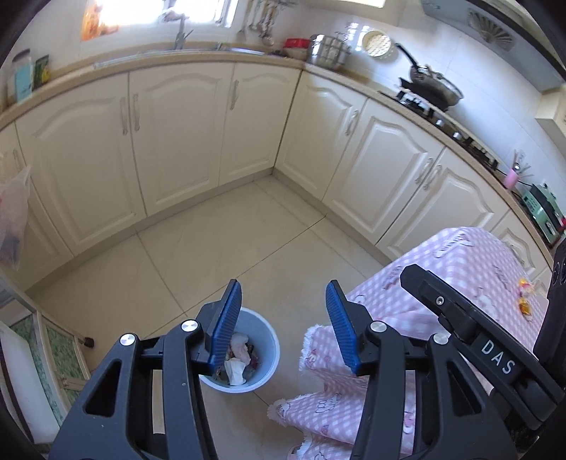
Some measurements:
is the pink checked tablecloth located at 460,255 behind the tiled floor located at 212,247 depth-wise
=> no
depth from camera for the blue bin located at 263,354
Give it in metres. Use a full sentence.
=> The blue bin located at 263,354 sits 0.607 metres from the camera.
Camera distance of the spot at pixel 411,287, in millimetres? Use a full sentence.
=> Seen from the camera, the spot at pixel 411,287 lies at a depth of 126 millimetres.
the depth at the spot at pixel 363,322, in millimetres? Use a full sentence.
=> The depth of the spot at pixel 363,322 is 81 millimetres.
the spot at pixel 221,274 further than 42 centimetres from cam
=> yes
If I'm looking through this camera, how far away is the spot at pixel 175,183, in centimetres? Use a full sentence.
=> Measured from the camera, the spot at pixel 175,183 is 91.2 centimetres away.
